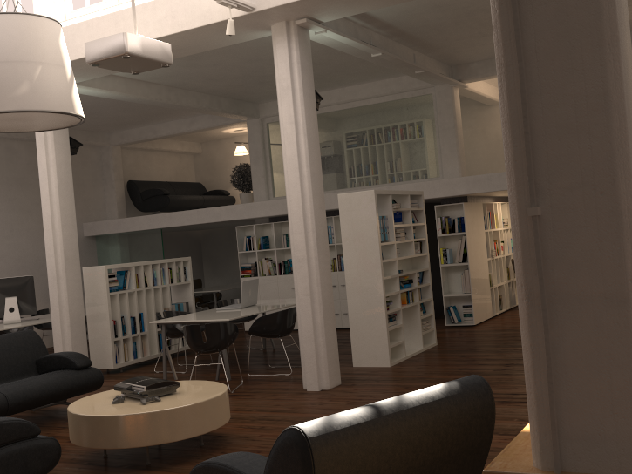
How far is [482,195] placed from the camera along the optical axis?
1621 cm

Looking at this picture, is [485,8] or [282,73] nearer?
[282,73]

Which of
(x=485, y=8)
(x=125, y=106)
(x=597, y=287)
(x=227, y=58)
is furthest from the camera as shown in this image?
(x=125, y=106)

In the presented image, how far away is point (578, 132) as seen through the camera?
8.43 ft

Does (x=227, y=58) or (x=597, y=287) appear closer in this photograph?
(x=597, y=287)

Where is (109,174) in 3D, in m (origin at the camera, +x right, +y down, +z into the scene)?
(-5.51, -1.66, 20.65)

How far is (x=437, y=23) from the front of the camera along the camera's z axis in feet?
40.8

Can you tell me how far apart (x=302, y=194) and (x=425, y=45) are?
198 inches

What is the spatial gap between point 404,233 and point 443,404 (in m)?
8.37

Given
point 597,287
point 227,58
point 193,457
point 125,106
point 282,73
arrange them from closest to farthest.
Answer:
point 597,287
point 193,457
point 282,73
point 227,58
point 125,106

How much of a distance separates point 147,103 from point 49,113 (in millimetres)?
7000

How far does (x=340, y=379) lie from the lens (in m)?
10.7

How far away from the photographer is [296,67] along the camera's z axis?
10397 millimetres

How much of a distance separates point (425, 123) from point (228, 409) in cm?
994

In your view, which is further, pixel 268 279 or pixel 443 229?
pixel 268 279

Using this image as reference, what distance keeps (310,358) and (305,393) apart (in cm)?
46

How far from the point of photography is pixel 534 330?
2667mm

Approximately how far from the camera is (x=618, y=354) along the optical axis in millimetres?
2537

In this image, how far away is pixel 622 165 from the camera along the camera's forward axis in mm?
2522

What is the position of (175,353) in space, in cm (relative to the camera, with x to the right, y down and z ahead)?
(-282, 234, 1556)

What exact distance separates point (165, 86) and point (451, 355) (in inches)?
304

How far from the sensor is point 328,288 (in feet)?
34.7

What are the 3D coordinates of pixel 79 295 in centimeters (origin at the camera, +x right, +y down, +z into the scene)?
(-395, 98, 1297)
